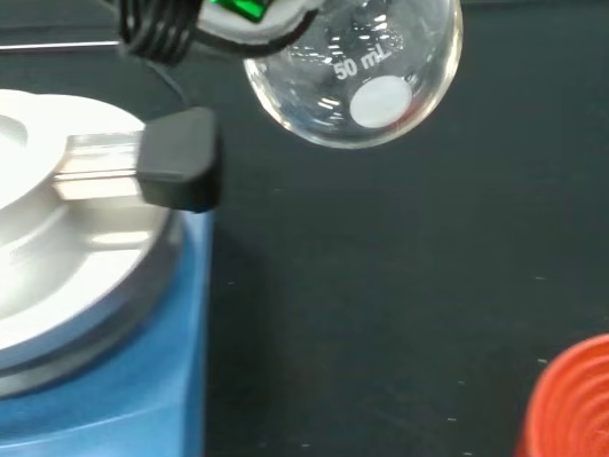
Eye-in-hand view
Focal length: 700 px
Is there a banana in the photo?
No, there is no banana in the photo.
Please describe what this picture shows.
The picture shows a dark work surface with a blue device topped by a round silver piece on the left, a clear round glass vessel at the top, and part of a ridged red-orange object at the lower right.
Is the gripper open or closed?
This cannot be determined from the view.
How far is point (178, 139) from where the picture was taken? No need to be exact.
26 centimeters
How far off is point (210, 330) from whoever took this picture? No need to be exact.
35 centimeters
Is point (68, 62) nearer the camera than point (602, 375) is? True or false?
false
